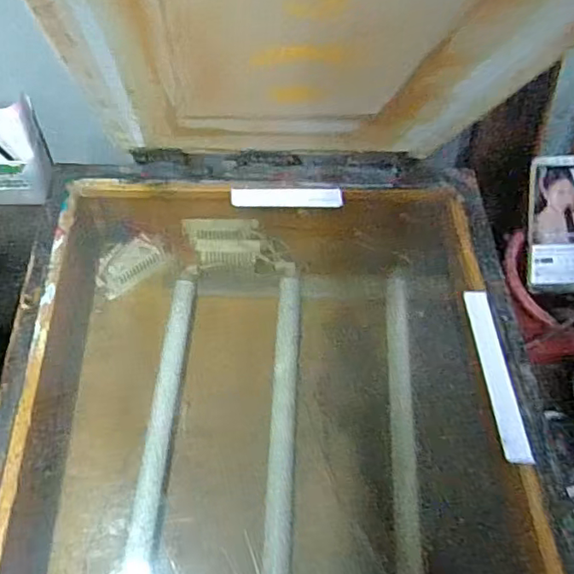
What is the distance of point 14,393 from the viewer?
49.9cm

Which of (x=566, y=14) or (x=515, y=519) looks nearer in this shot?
(x=566, y=14)

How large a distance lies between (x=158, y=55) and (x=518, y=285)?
18.25 inches

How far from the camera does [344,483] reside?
602mm

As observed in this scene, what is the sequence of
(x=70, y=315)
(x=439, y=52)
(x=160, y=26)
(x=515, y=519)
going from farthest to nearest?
(x=70, y=315), (x=515, y=519), (x=439, y=52), (x=160, y=26)

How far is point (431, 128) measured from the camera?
1.778 ft

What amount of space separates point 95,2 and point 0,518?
0.411 m

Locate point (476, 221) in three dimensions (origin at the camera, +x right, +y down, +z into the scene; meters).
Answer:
(0.207, -0.076, 0.644)

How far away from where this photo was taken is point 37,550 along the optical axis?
1.827ft

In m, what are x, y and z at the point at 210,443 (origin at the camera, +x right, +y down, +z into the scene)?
(-0.085, 0.165, 0.610)

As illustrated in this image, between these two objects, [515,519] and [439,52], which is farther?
[515,519]

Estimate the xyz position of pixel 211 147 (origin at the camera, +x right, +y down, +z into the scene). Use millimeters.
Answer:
(-83, -153, 586)

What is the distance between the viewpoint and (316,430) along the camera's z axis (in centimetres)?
64.0

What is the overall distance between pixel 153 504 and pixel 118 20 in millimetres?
460

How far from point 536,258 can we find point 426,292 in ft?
0.407

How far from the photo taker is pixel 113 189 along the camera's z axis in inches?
24.52

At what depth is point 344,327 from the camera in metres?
0.684

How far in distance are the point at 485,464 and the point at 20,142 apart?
65.5 cm

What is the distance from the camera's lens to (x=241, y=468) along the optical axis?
59.1 centimetres

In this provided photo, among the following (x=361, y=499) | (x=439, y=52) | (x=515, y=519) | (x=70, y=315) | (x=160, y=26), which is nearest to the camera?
(x=160, y=26)

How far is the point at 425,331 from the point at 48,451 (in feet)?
1.479

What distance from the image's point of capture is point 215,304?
68.6 centimetres

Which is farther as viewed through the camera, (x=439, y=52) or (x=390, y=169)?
(x=390, y=169)
